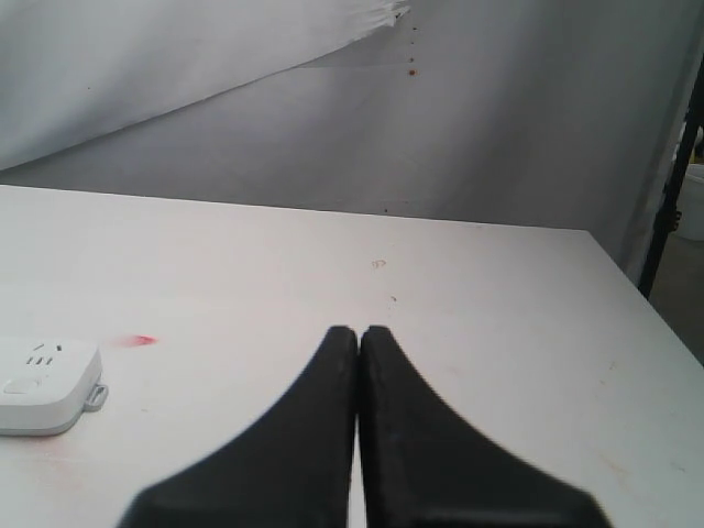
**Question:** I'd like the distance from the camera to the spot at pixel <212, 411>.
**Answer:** Somewhere near 37.7 centimeters.

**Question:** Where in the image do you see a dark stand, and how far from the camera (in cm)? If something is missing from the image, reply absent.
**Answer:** <671, 198>, 92.9 centimeters

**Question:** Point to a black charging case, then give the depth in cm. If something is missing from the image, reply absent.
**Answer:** absent

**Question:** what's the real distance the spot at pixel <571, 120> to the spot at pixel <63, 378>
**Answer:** The distance is about 82.0 centimeters.

